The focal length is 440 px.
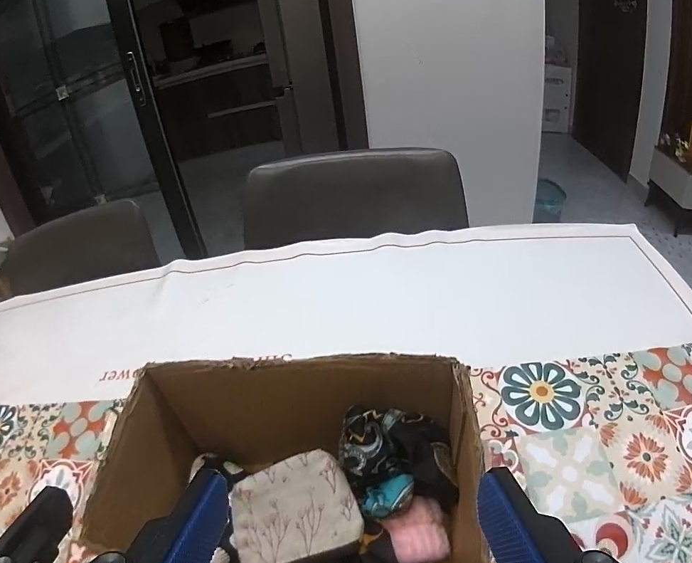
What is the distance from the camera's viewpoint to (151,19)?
2.96 m

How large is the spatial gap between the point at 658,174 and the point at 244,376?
2.64 m

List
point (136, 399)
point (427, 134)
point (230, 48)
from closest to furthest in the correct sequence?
point (136, 399) < point (427, 134) < point (230, 48)

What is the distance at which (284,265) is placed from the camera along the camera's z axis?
669 mm

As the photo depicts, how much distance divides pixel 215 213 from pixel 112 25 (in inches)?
56.64

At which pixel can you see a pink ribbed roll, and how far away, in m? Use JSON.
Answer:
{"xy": [420, 537], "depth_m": 0.266}

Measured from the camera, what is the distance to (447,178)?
0.70m

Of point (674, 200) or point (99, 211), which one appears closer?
point (99, 211)

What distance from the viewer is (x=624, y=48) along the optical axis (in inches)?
85.85

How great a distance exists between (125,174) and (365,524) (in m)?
1.74

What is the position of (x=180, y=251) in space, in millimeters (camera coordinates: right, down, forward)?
(-714, -147, 1812)

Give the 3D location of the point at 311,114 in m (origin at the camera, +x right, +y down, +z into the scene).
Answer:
(-0.128, -0.626, 1.556)

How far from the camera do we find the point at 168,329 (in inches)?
22.99

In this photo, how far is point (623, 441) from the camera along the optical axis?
0.35 metres

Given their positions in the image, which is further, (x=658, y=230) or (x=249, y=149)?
(x=249, y=149)

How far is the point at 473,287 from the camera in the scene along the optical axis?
0.57 meters

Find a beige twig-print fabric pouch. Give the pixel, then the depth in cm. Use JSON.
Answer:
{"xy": [296, 509], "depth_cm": 28.0}

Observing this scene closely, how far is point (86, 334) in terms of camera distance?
0.61 m

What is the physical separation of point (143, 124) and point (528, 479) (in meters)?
1.62
